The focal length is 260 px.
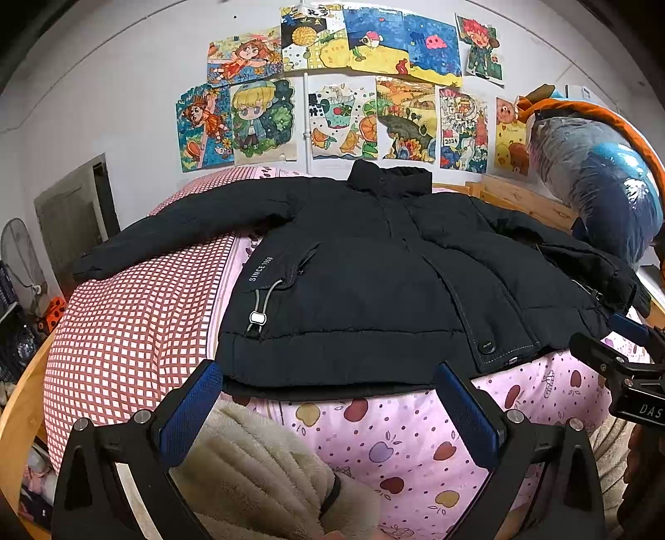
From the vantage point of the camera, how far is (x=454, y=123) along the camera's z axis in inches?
32.93

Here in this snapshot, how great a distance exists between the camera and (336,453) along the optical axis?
5.96 inches

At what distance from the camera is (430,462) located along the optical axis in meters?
0.14

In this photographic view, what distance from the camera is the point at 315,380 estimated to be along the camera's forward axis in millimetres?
152

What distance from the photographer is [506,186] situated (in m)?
0.78

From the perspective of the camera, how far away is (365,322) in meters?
0.17

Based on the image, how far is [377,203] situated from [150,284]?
0.49 metres

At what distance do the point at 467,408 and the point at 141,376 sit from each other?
0.23 metres

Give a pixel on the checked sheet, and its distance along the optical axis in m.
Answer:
[125,316], 0.198 m

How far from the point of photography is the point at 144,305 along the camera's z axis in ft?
0.72

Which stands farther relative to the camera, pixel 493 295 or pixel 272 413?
pixel 493 295

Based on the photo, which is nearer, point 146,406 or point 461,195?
point 146,406

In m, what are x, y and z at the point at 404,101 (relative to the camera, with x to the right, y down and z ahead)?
(0.303, -0.742, 0.800)

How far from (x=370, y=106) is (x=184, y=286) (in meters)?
0.95

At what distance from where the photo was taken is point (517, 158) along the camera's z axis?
0.89 metres

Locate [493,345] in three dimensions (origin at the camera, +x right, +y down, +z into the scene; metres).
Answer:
(0.122, 0.043, 0.159)

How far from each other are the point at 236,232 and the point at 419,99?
0.93 metres

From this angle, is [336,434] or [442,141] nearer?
[336,434]
